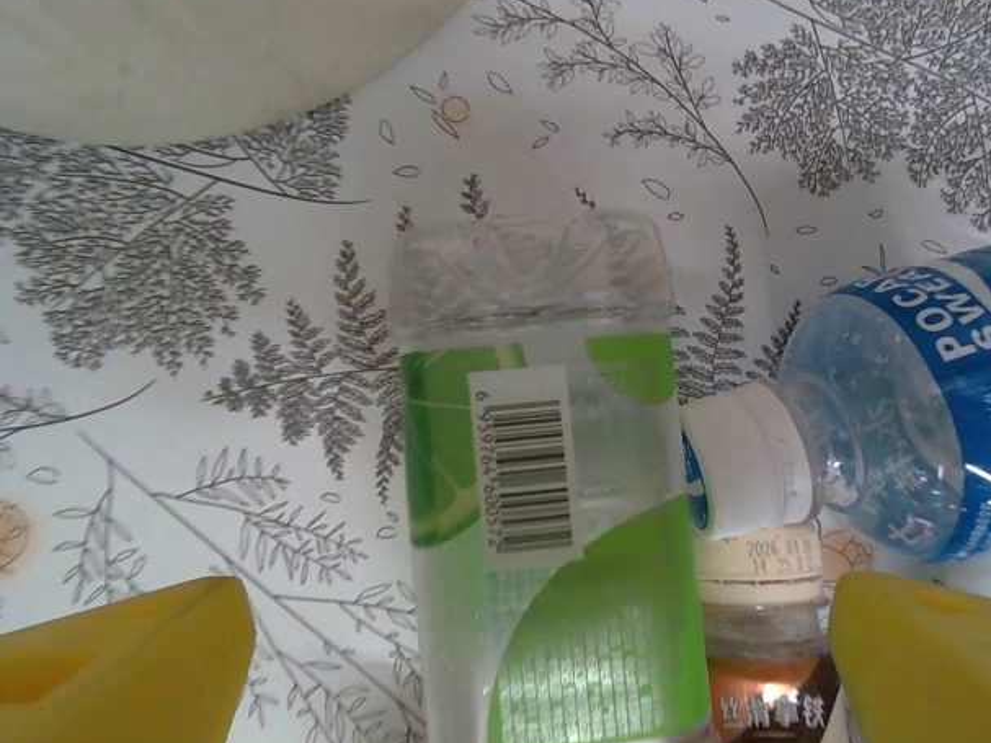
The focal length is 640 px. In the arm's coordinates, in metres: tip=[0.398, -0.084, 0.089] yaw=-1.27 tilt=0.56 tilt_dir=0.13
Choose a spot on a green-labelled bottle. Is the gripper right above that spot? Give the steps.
Green-labelled bottle: pixel (547, 518)
Going straight down, the gripper lands at: (530, 580)
Error right in the picture ≈ 0.003 m
Error up in the picture ≈ 0.011 m
Picture right, in the arm's axes = (cos(yaw), sin(yaw)) = (cos(-1.27), sin(-1.27)) = (0.296, -0.955)
Picture up, in the arm's axes = (-sin(yaw), cos(yaw)) = (0.955, 0.296)
Move = error right * picture right + error up * picture up = 0.003 * (0.296, -0.955) + 0.011 * (0.955, 0.296) = (0.011, 0.000) m
Target = tip + move = (0.398, -0.084) + (0.011, 0.000) = (0.409, -0.084) m
Length of the move = sqrt(0.011^2 + 0.000^2) = 0.011 m
Lined up (within 0.02 m)? 0.011 < 0.02, so yes
